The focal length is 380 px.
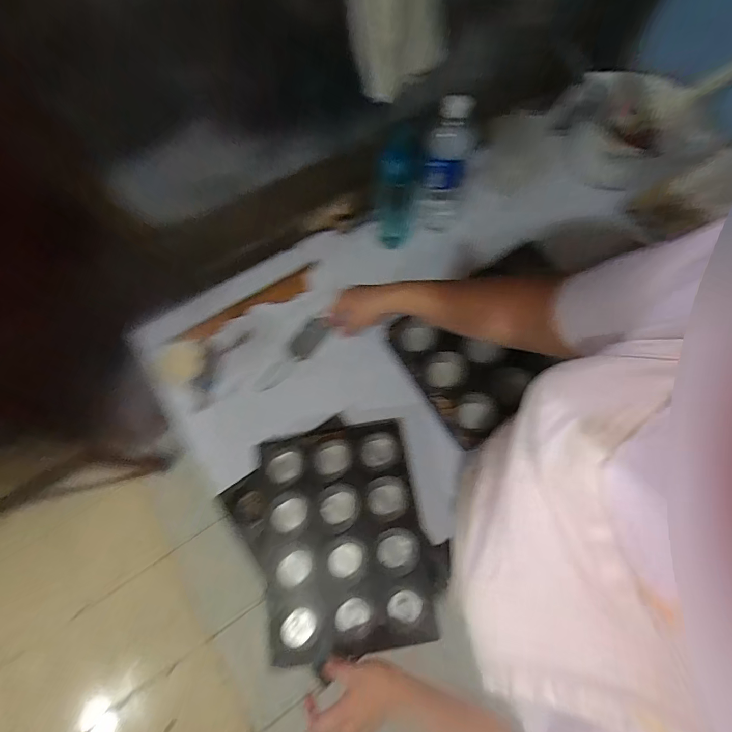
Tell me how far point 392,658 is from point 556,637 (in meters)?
0.460

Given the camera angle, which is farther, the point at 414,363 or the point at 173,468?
the point at 173,468

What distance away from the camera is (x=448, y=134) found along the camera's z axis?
2.555 feet

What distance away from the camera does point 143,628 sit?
135.5cm

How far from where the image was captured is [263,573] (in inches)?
24.35

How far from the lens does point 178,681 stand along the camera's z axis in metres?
1.283

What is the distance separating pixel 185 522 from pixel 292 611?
0.901 m

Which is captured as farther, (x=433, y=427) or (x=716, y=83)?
(x=716, y=83)

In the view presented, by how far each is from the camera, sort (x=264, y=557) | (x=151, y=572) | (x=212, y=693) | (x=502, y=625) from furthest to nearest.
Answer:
1. (x=151, y=572)
2. (x=212, y=693)
3. (x=264, y=557)
4. (x=502, y=625)

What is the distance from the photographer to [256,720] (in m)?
1.220

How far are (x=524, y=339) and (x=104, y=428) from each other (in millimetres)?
1246

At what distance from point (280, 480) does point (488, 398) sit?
39.4 centimetres

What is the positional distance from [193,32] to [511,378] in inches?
32.31

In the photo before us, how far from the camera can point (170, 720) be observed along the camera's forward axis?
1240 mm

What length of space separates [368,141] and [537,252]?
0.399 meters

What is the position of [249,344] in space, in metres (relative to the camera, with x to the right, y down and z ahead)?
(-0.239, -0.043, 0.788)

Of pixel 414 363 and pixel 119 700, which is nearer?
pixel 414 363

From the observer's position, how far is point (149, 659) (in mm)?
1340

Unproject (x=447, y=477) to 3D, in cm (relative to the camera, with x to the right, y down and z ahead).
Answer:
(14.5, 19.9, 68.5)

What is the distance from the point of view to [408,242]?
907mm

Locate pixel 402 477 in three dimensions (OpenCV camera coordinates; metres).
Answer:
(0.065, 0.197, 0.682)

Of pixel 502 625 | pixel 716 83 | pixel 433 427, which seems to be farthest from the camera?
pixel 716 83

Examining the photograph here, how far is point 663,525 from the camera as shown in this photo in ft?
0.640
